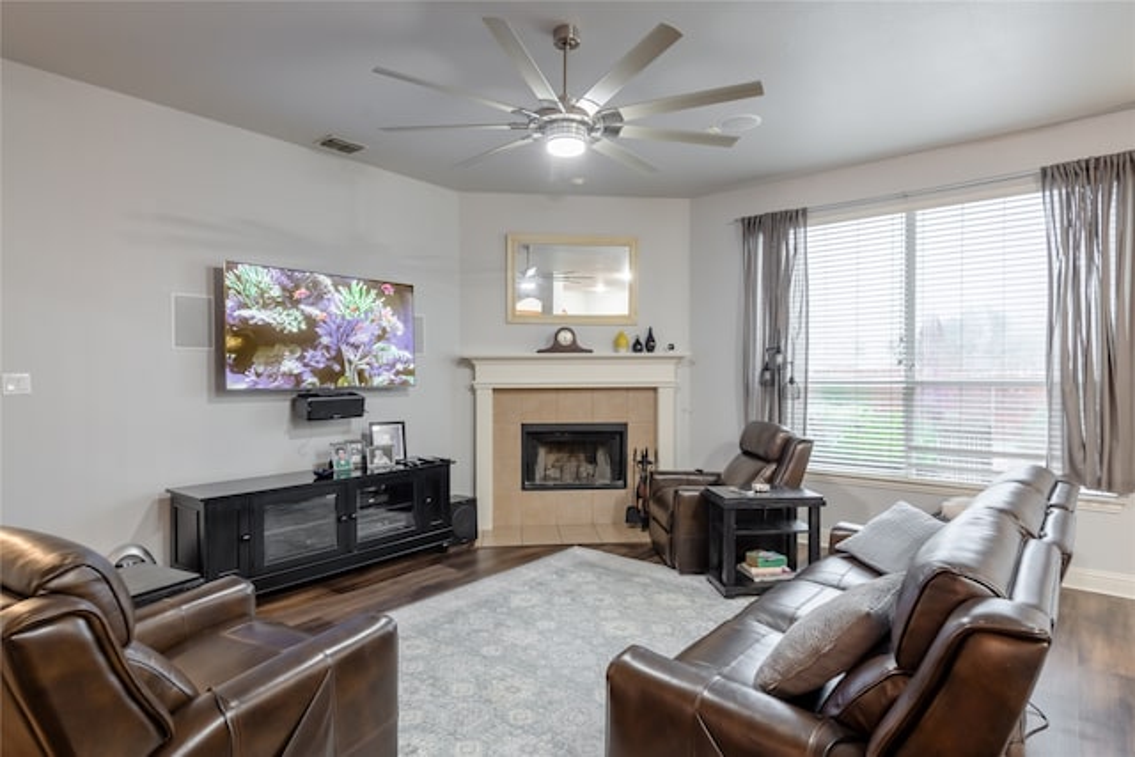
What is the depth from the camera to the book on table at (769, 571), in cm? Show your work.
Edges: (737, 570), (794, 574)
Real size across the view ≈ 34.4 cm
Size in the image = √((794 − 737)² + (574 − 570)²) = 57 px
Focal length ≈ 600 px
Depth = focal length × real size ÷ size in the image = 600 × 34.4 ÷ 57 = 362.1 cm
